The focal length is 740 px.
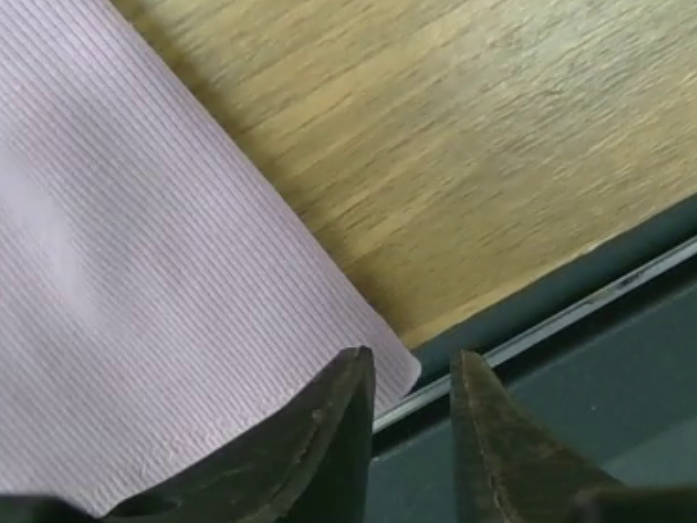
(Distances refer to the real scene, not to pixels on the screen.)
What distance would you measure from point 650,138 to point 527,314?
51 millimetres

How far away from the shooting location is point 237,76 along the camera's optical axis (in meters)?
0.152

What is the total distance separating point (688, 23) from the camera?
0.152 meters

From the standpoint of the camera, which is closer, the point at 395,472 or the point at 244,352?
the point at 244,352

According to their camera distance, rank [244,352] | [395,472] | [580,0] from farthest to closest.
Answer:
[395,472], [244,352], [580,0]

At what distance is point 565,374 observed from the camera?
0.184 meters

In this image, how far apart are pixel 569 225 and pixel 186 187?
3.36 inches

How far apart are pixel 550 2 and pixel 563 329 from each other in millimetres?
79

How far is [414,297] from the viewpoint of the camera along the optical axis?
173 mm

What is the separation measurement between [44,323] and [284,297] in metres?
0.053

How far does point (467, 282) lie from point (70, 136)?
0.089 meters

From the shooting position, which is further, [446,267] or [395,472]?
[395,472]

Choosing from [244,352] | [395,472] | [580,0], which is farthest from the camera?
[395,472]

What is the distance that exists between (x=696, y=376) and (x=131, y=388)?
0.142 metres

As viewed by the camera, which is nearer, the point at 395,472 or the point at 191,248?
the point at 191,248

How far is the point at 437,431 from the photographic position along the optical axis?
0.189 meters

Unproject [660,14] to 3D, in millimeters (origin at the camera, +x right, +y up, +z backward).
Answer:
(66, 53, -151)

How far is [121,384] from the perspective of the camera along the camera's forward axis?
17.5 cm

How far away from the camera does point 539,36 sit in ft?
0.498

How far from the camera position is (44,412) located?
175 millimetres

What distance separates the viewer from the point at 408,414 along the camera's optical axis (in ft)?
0.618

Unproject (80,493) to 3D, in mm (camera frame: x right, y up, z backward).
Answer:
(-62, -55, -180)

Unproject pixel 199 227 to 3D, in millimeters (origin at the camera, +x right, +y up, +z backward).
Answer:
(-31, 7, -159)
